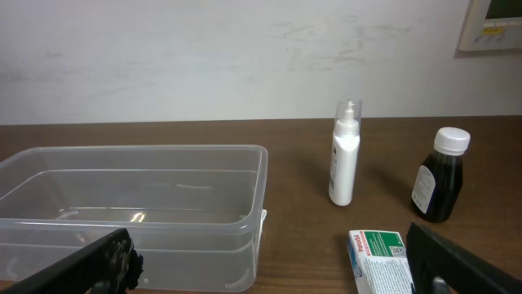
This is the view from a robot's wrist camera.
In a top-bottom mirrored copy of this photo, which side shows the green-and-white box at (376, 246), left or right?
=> right
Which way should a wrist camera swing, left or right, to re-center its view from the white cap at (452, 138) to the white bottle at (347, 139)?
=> left
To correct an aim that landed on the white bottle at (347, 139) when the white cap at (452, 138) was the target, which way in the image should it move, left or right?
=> right
